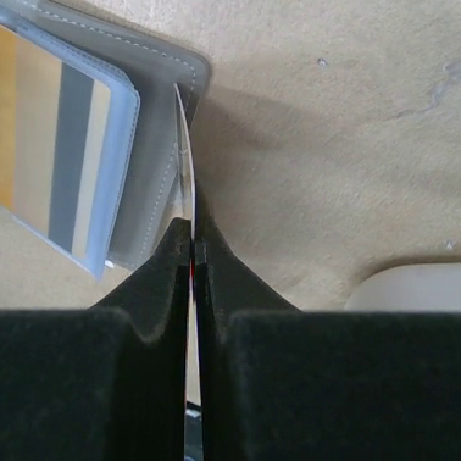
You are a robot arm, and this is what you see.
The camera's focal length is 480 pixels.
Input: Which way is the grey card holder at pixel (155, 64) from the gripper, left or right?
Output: left
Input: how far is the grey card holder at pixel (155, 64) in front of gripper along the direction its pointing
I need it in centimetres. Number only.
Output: 4.5
